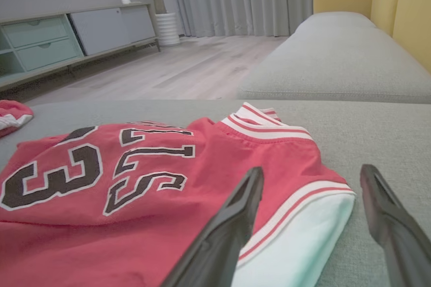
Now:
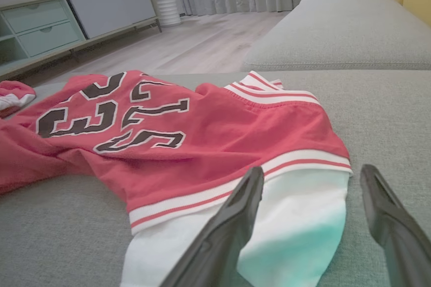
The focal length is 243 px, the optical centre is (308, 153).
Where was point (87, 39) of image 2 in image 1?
[85, 56]
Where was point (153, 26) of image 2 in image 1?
[152, 45]
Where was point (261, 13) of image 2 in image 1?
[259, 37]
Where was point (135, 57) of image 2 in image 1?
[132, 75]
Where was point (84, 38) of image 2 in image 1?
[82, 55]
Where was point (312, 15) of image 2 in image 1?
[306, 45]
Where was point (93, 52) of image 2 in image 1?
[91, 67]
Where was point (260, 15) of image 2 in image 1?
[258, 38]
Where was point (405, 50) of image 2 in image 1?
[392, 82]
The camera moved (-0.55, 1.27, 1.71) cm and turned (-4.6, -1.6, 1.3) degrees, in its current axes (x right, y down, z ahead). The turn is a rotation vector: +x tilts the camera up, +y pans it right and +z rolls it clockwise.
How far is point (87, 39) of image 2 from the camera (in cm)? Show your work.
Match in image 1: (85, 56)
Lens distortion: too large to triangulate
Depth by eye ≈ 189.1 cm
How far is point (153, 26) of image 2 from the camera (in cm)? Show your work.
Match in image 1: (152, 45)
Lens distortion: small
Corrected for the turn = (152, 45) rotated by (4.6, 1.6, -1.3) degrees = (153, 27)
Shift in y = 27 - 26 = 1 px, too small to triangulate
Depth by eye ≈ 289.2 cm
